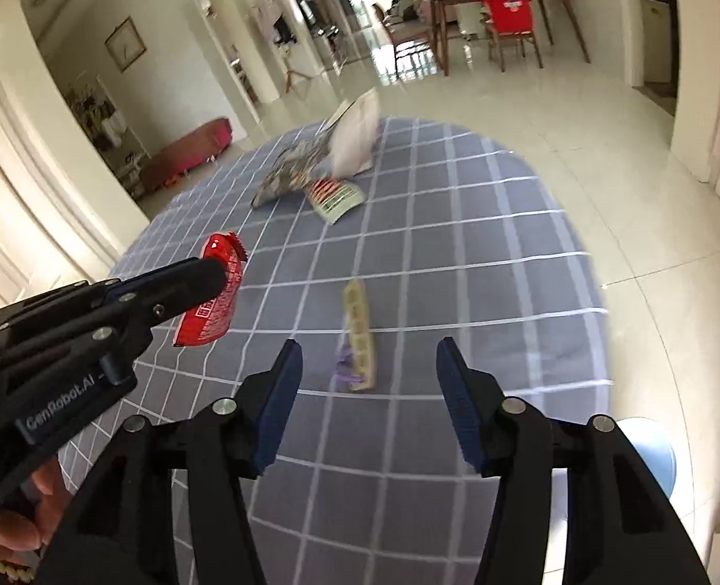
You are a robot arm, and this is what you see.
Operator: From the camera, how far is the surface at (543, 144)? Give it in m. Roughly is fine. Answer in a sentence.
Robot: Along the camera's viewing axis, the surface at (543, 144) is 1.24 metres out.
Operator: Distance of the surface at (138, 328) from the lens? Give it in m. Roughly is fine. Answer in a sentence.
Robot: The range from the camera to the surface at (138, 328) is 0.08 metres.
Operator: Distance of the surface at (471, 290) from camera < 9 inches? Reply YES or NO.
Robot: YES
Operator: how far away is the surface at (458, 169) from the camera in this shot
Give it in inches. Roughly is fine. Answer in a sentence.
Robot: The depth of the surface at (458, 169) is 9 inches.
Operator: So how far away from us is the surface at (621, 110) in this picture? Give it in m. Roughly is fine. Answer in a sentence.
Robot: The depth of the surface at (621, 110) is 1.21 metres.
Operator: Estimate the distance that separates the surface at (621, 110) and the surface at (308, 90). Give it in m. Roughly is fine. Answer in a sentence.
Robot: The distance of the surface at (621, 110) from the surface at (308, 90) is about 3.25 metres.
